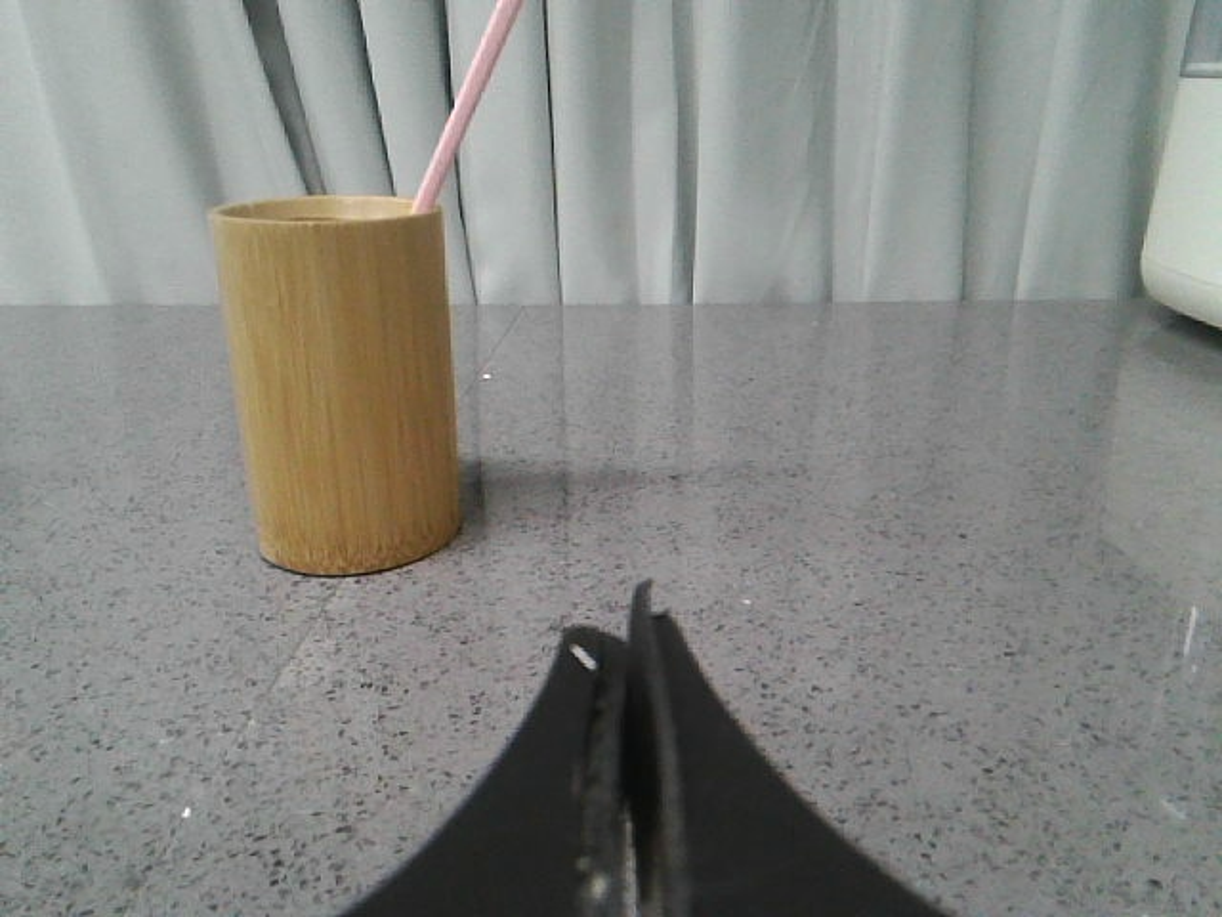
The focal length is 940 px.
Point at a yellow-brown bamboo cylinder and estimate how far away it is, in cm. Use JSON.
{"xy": [340, 383], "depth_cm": 32.5}
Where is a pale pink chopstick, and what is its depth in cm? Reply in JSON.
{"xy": [468, 106], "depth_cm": 33.0}
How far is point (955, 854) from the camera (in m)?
0.222
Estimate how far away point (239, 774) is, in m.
0.254
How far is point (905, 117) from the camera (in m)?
0.690
